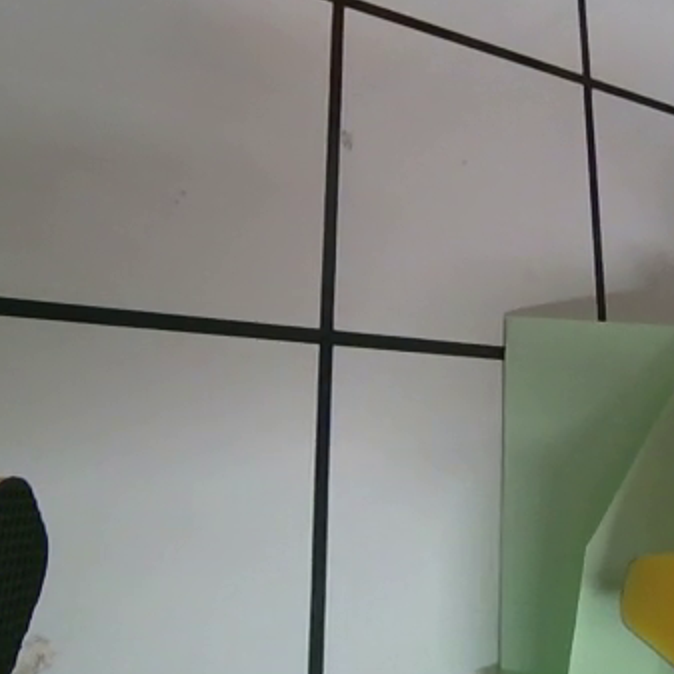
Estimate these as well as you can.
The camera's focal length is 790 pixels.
Prompt: how far is the paper at 619,409 away from the gripper tips
Measure in metres. Answer in a sentence.
Response: Measured from the fingertips, the paper at 619,409 is 0.176m away.

